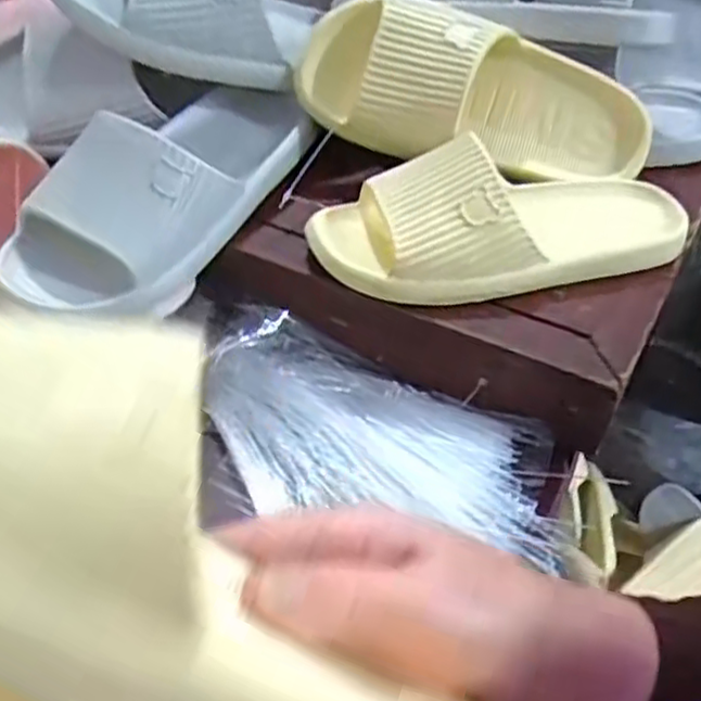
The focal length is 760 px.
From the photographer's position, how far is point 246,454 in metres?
0.481

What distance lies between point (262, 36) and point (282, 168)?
3.50 inches

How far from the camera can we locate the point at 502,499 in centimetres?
44.5

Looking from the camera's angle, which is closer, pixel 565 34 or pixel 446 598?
pixel 446 598

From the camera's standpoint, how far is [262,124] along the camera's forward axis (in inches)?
22.38

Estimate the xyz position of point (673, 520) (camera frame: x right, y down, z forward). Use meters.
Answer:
(0.540, 0.284, 1.233)

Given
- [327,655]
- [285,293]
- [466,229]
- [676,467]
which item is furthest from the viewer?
[676,467]

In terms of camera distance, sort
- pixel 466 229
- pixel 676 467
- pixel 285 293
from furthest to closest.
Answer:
pixel 676 467
pixel 285 293
pixel 466 229

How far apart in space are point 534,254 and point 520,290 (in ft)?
0.085

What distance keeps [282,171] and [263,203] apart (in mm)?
26

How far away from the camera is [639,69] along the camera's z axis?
24.50 inches

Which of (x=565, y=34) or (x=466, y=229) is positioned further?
(x=565, y=34)

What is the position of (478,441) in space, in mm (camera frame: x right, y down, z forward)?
(81, 57, 474)

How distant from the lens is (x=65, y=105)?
55.7 cm

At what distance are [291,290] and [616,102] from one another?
262 mm

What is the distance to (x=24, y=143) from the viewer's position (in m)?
0.574

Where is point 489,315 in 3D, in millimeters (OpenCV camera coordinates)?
(87, -22, 472)

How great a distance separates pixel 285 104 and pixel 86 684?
18.98 inches

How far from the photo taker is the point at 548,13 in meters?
0.538

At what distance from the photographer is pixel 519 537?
1.413 ft

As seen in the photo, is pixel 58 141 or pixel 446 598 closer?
pixel 446 598

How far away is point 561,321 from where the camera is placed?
0.470 meters

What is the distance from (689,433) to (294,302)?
1222 millimetres
